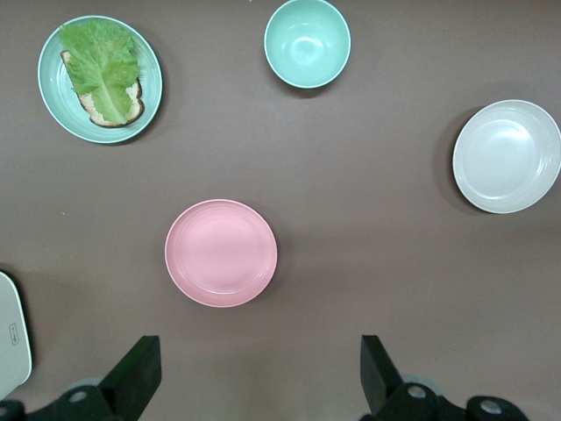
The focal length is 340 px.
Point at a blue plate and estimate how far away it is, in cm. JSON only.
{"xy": [55, 85], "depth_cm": 56.2}
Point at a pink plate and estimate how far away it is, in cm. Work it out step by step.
Position in the image: (221, 246)
Opposite edges: (165, 253), (276, 253)
Apparent size = 276 - 165 = 111 px
Real size ≈ 19.6 cm
Depth = focal length * real size / apparent size = 340 * 19.6 / 111 = 60.0 cm
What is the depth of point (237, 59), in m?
0.569
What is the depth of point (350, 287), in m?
0.637
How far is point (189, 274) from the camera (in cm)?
61.9
